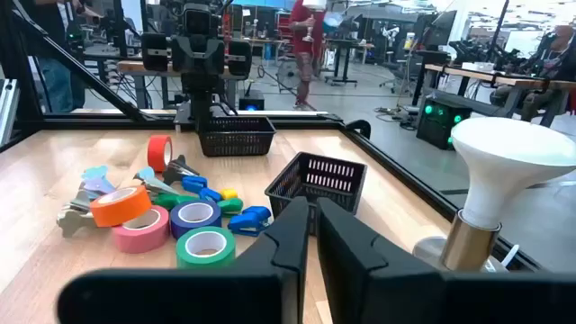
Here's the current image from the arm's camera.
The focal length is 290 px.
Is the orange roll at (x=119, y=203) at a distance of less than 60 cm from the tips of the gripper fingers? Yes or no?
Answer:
yes
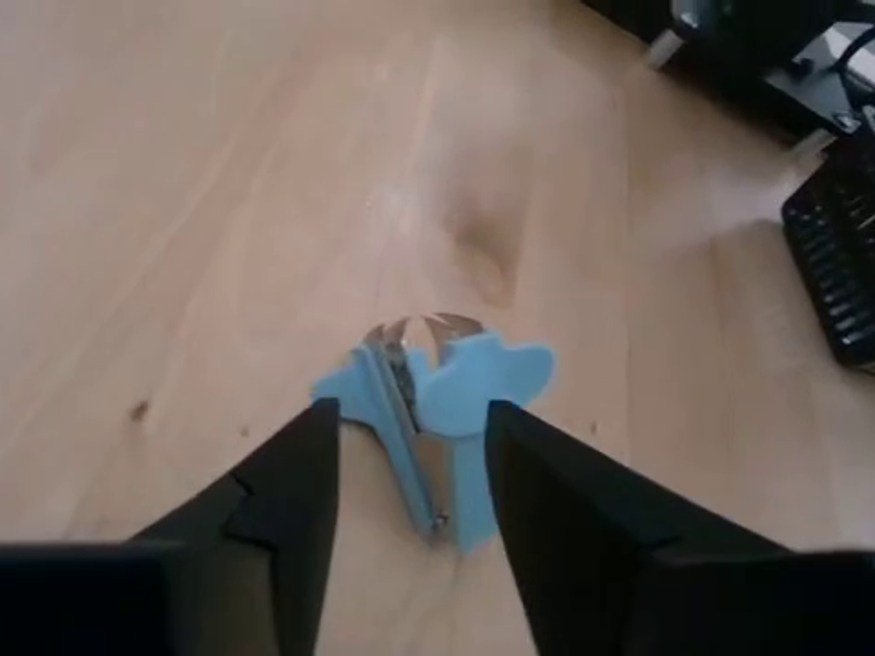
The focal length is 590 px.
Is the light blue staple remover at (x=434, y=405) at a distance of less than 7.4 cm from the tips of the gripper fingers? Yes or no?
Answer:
yes
